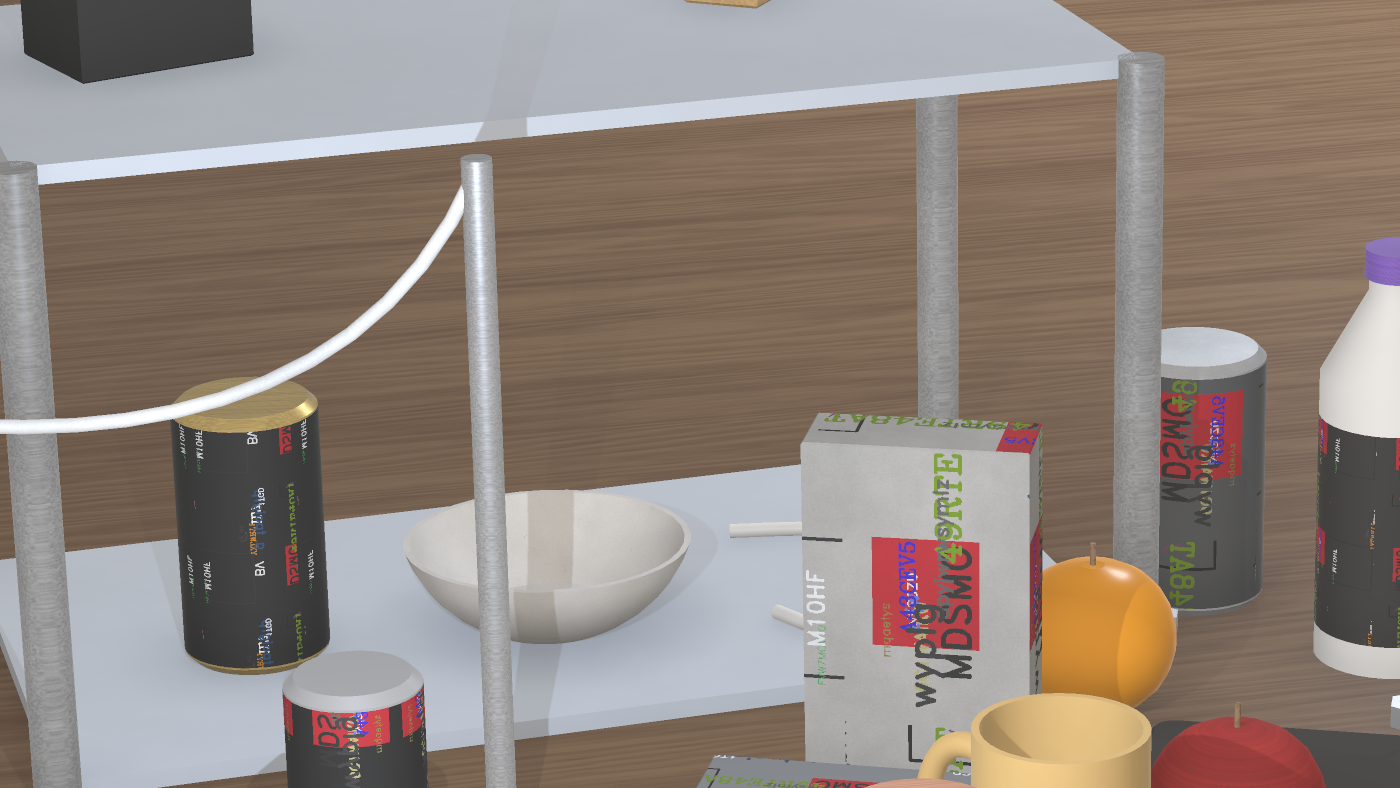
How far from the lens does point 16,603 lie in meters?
2.119

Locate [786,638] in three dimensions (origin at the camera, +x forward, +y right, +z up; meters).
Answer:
(2.057, 0.039, -0.111)

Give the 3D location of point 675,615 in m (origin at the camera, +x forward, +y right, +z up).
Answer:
(2.087, -0.011, -0.102)

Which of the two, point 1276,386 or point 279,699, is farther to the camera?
point 1276,386

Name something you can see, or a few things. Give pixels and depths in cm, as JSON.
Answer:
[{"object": "can", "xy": [1211, 469], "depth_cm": 206.6}]

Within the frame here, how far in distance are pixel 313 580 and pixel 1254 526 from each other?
17.13 inches

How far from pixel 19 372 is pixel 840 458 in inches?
13.31

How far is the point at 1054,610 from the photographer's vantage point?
195.5 centimetres

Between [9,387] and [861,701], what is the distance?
37.5 centimetres

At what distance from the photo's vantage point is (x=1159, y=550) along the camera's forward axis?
2.085 meters

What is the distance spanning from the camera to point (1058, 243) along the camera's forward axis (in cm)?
265.1

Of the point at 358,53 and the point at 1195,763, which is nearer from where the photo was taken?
the point at 1195,763

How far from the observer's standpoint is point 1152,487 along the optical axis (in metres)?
2.013

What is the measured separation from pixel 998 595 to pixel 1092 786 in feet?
0.640

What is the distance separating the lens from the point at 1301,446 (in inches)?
90.93

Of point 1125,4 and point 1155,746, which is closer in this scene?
point 1155,746

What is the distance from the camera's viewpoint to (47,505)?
6.138ft

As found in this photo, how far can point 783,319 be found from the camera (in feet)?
8.290
